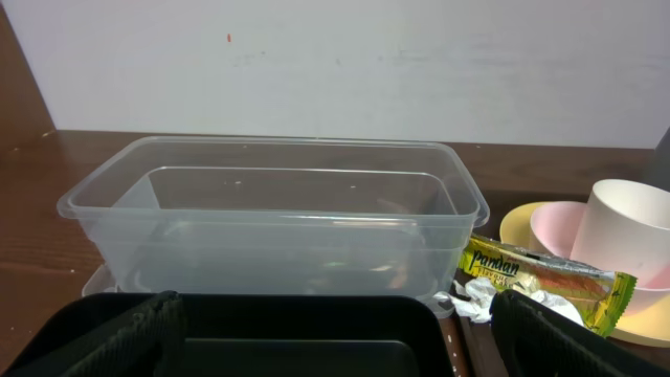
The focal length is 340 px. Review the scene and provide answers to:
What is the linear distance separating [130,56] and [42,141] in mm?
231

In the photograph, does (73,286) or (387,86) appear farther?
(387,86)

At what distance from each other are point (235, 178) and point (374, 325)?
0.208 metres

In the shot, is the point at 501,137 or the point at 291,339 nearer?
the point at 291,339

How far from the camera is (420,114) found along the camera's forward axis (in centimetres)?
58.5

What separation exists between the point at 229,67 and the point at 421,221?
0.449 metres

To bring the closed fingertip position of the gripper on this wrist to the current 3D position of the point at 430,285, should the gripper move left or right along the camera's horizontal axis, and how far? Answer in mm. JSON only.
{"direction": "right", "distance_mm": 77}

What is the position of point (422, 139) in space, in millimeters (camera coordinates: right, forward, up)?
(151, 609, 89)

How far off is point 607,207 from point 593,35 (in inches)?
15.61

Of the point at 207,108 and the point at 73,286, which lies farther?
the point at 207,108

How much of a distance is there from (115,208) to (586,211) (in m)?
0.382

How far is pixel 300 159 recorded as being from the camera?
0.352m

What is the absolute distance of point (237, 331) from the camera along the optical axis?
26.2 cm

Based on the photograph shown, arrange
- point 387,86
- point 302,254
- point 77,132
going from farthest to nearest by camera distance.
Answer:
1. point 77,132
2. point 387,86
3. point 302,254

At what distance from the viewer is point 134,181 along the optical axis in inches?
12.95

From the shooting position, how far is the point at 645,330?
0.874 ft

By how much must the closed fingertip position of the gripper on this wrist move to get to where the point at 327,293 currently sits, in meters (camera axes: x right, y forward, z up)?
(-0.008, 0.188, -0.053)

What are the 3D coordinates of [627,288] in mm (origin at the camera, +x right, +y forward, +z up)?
(200, 232, -68)

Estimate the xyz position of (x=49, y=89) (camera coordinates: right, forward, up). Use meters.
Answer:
(-0.491, 0.573, 0.170)

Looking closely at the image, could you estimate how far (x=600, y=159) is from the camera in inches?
21.95

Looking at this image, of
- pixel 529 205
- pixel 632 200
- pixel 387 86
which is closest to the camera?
pixel 632 200

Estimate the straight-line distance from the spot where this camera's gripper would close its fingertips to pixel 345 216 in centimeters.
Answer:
14.1

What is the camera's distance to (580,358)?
0.064m

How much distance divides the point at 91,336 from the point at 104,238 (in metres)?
0.225

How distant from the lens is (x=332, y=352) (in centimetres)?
25.6

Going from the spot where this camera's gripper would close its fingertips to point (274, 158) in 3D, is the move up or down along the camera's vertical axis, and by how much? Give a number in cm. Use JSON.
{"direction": "up", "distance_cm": 6.5}

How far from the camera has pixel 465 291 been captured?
28.1cm
